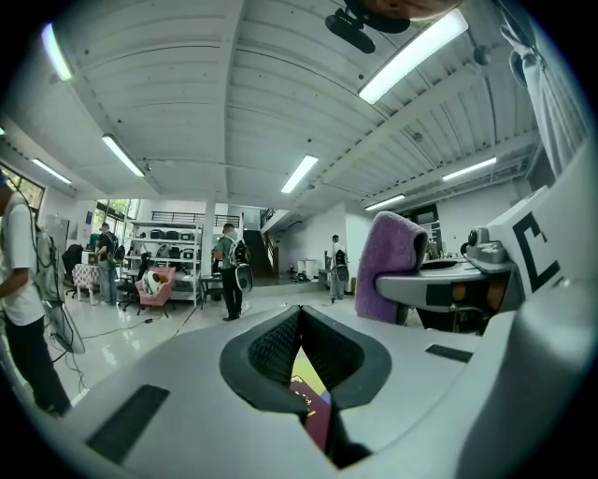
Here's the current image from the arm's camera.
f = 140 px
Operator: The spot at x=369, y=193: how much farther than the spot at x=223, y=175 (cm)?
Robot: 145cm
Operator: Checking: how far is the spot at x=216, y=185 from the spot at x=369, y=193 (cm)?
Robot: 457cm
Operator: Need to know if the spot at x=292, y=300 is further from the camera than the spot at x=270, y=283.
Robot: Nope
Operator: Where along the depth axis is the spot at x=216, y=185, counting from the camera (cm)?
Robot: 328cm
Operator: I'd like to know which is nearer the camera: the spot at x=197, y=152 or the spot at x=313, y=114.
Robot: The spot at x=313, y=114
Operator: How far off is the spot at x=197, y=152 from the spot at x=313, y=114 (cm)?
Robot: 216cm
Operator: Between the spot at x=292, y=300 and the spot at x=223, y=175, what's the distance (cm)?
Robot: 357cm
